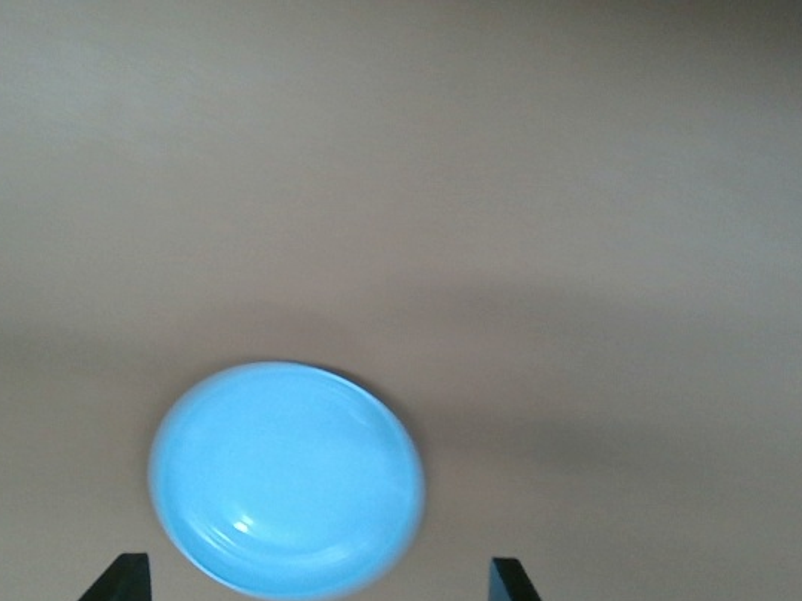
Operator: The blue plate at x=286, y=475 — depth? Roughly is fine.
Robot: 45 cm.
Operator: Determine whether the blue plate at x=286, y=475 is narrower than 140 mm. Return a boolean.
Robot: False
